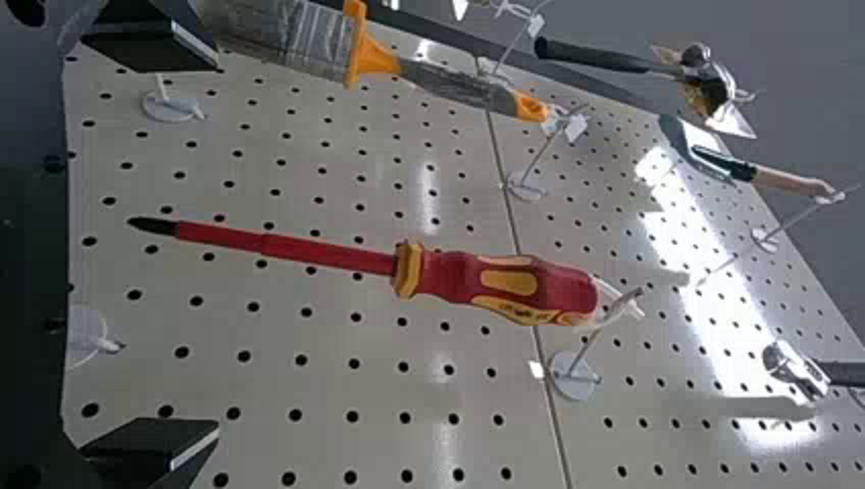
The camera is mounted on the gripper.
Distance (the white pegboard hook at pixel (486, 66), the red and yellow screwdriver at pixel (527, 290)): 39.1 cm
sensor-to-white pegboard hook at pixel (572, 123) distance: 33.1 cm
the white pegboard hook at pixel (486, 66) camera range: 51.4 cm
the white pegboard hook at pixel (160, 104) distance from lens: 30.5 cm
